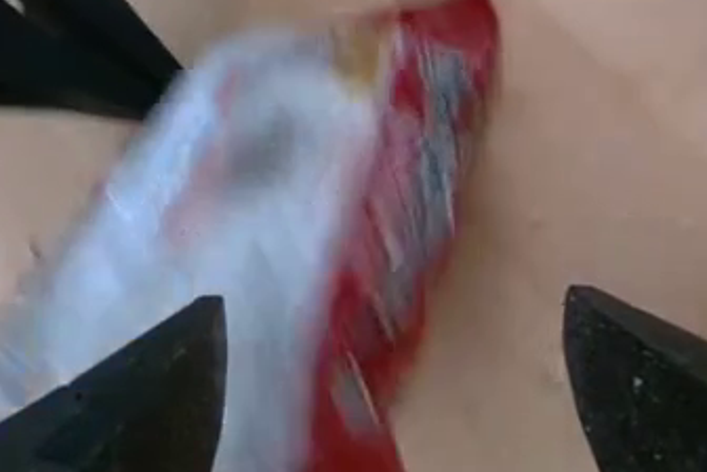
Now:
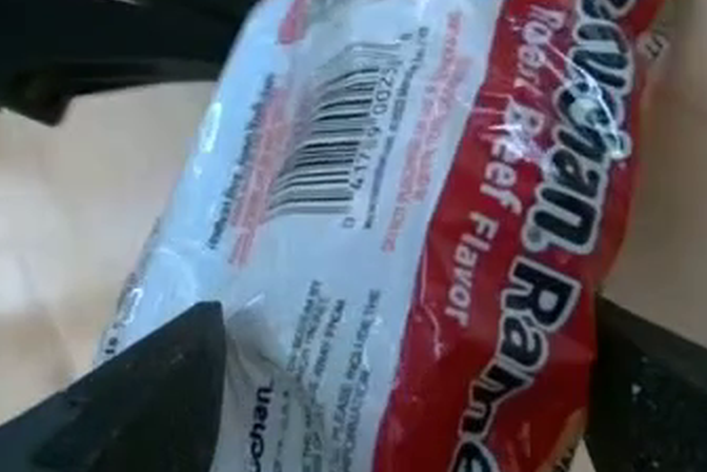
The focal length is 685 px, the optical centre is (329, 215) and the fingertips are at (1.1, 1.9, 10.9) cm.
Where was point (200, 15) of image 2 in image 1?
[115, 66]
